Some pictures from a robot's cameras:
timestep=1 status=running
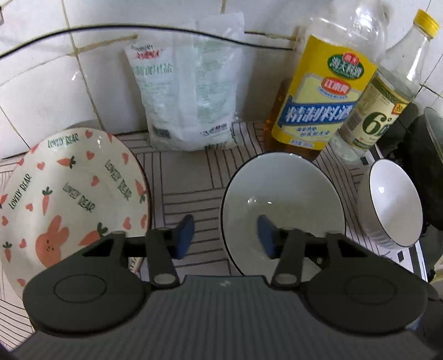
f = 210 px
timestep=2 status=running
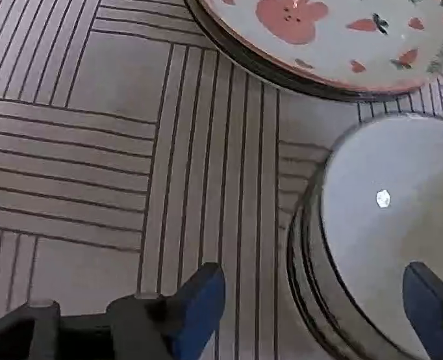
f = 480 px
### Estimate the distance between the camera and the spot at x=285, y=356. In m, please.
It's roughly 0.232 m from the lens.

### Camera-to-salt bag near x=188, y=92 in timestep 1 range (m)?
I'd say 0.175 m.

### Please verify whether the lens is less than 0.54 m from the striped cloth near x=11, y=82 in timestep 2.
yes

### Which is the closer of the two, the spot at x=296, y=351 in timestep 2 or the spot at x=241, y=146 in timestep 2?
The spot at x=296, y=351 in timestep 2 is nearer the lens.

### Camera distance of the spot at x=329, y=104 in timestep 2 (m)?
Roughly 0.303 m from the viewpoint.

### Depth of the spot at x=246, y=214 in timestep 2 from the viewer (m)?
It's roughly 0.262 m from the lens.

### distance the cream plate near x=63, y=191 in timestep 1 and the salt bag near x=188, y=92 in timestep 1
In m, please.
~0.169 m

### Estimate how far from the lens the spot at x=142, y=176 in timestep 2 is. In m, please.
The depth is 0.259 m.

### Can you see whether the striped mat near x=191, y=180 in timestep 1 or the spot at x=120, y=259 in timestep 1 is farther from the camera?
The striped mat near x=191, y=180 in timestep 1 is further away.

